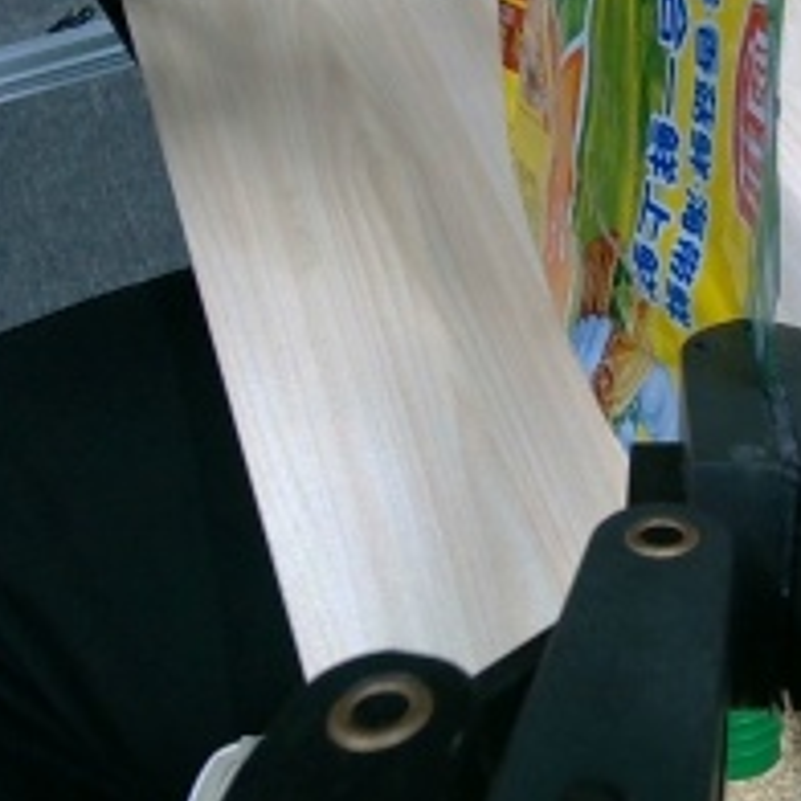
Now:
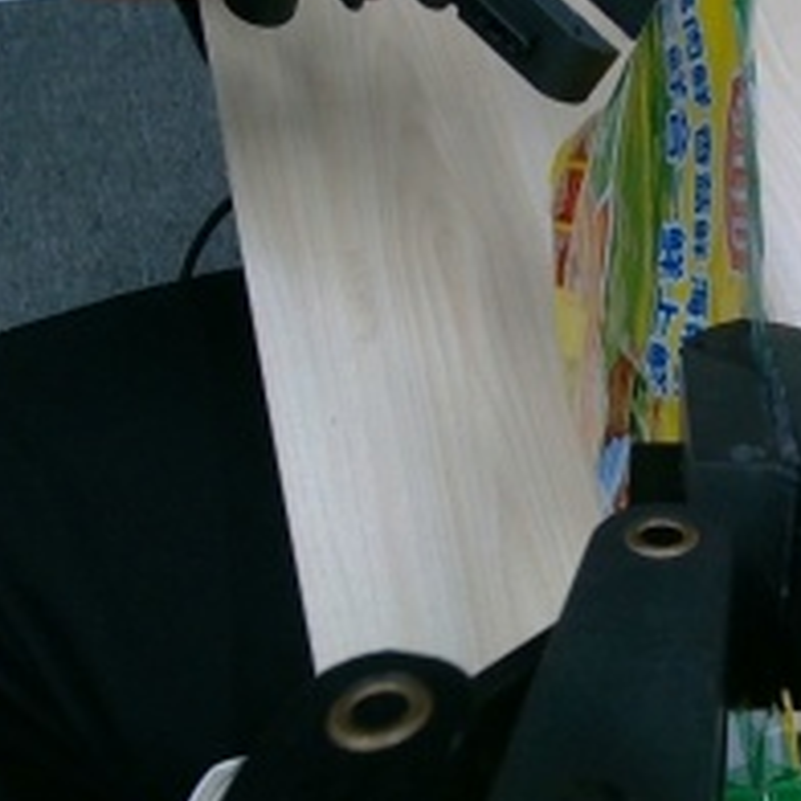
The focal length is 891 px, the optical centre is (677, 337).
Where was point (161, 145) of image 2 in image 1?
[144, 221]
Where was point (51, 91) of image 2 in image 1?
[32, 186]
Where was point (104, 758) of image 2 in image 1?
[97, 748]
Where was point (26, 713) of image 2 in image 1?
[10, 706]
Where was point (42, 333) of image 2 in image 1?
[4, 342]
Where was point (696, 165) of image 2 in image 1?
moved
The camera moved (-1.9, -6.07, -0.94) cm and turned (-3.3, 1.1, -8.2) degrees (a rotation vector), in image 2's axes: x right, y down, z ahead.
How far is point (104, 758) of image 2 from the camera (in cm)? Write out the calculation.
In image 1: (97, 748)
Lens distortion: small
Corrected for the turn = (97, 748) rotated by (3.3, -1.1, 8.2) degrees = (37, 606)
Disparity in y = 606 - 758 = -152 px
Pixels from centre = 606 - 337 = 269 px
Depth = (focal length * move down - pixels from centre * move ahead) / disparity = (891 * (-6.07) - 269 * (-0.94)) / (-152) = (-5408.37 - (-252.86)) / (-152) = -5155.51 / (-152) = 33.9 cm
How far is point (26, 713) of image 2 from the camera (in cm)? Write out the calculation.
In image 1: (10, 706)
Lens distortion: small
Corrected for the turn = (10, 706) rotated by (3.3, -1.1, 8.2) degrees = (-46, 554)
Disparity in y = 554 - 713 = -159 px
Pixels from centre = 554 - 337 = 217 px
Depth = (focal length * move down - pixels from centre * move ahead) / disparity = (891 * (-6.07) - 217 * (-0.94)) / (-159) = (-5408.37 - (-203.98)) / (-159) = -5204.39 / (-159) = 32.7 cm
